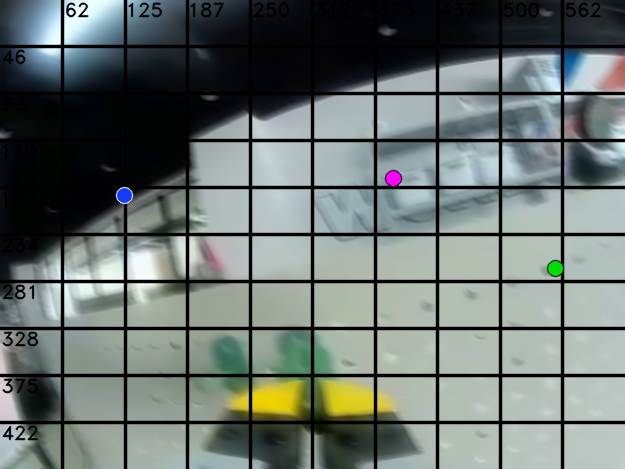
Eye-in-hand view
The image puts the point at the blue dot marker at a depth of 12.2ft.
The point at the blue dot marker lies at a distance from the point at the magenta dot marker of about 12.4ft.
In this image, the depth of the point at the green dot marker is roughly 0.4ft.
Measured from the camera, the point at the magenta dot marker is 6.3ft away.
